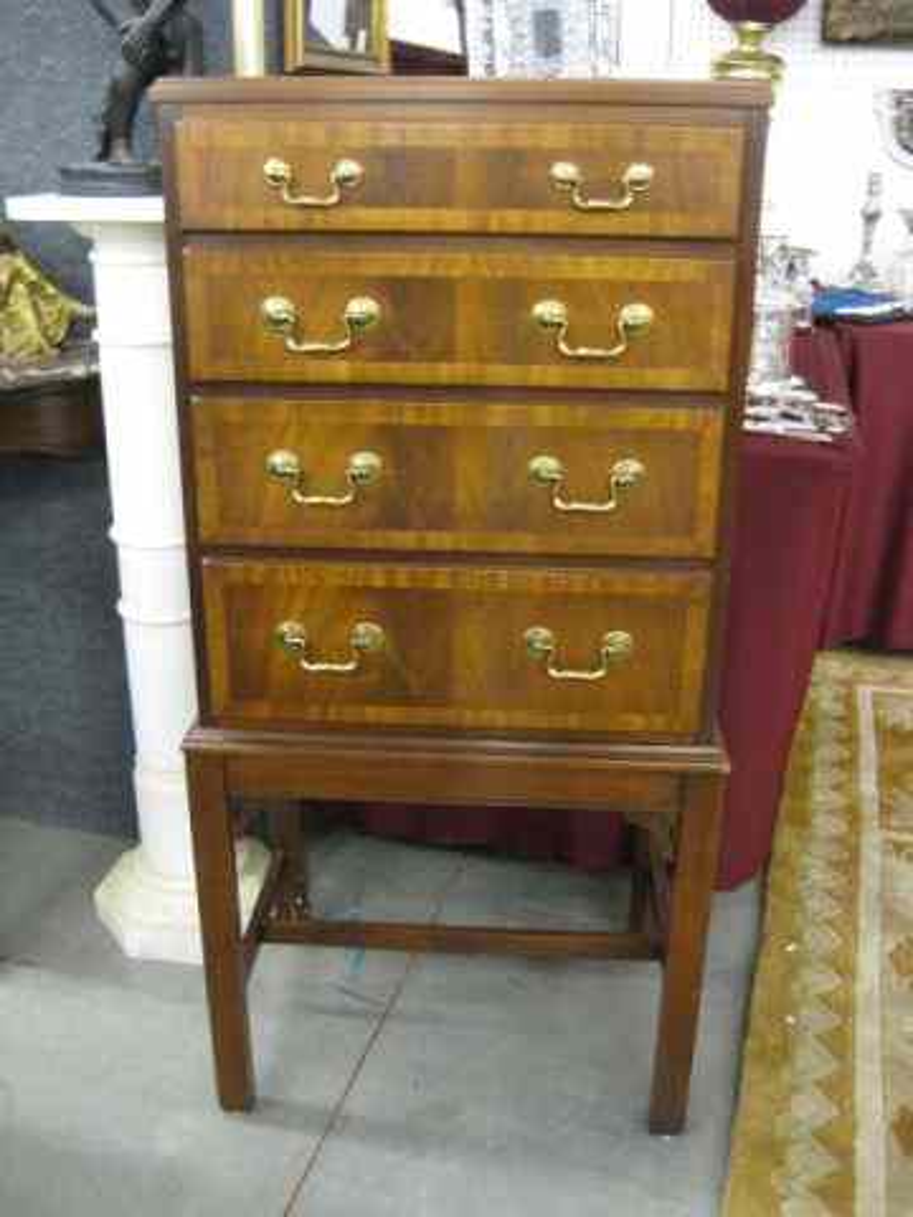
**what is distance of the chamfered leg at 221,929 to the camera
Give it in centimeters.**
206.3 cm

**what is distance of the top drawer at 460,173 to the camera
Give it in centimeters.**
175.6 cm

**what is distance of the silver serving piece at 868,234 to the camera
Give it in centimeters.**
362.9 cm

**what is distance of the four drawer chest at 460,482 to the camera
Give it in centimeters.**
185.5 cm

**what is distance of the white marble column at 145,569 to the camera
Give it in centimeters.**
228.1 cm

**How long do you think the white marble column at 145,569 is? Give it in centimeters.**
93.4 cm

